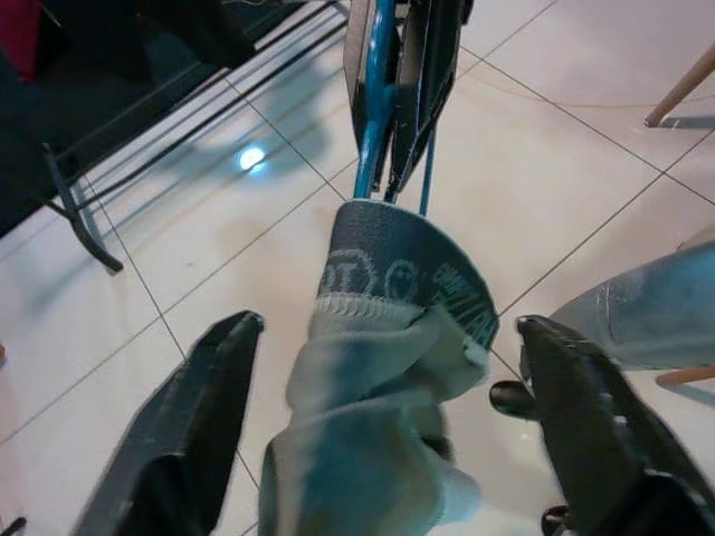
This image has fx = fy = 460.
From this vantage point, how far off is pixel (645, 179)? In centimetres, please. 99.3 centimetres
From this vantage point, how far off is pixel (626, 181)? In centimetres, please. 100.1 centimetres
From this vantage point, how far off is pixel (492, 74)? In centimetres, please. 118.9 centimetres
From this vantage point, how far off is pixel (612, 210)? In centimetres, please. 98.7 centimetres
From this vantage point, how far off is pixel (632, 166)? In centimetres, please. 101.0 centimetres
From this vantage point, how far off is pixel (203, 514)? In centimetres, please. 7.6 centimetres
